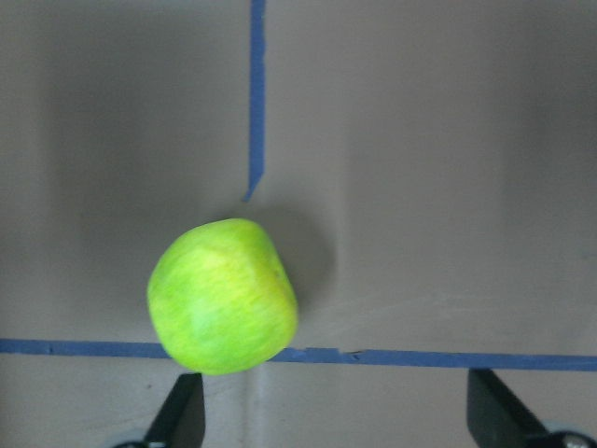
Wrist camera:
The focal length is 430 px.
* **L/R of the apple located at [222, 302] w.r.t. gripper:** left
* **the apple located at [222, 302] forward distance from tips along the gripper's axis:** 6.6 centimetres
